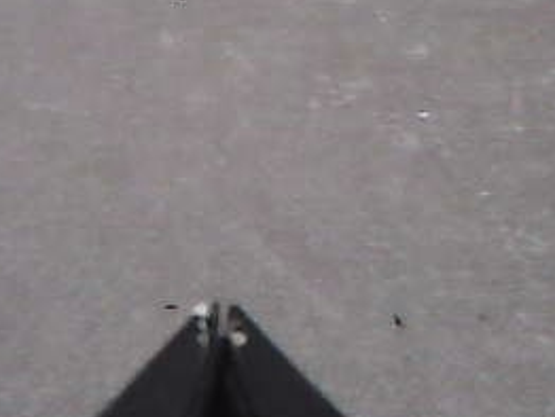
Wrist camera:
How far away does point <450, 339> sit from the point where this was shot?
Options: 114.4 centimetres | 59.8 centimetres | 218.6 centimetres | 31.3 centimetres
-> 31.3 centimetres
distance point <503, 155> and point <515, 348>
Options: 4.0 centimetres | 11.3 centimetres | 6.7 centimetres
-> 11.3 centimetres
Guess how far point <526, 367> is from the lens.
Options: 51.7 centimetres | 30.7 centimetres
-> 30.7 centimetres
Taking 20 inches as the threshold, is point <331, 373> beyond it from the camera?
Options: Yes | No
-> No
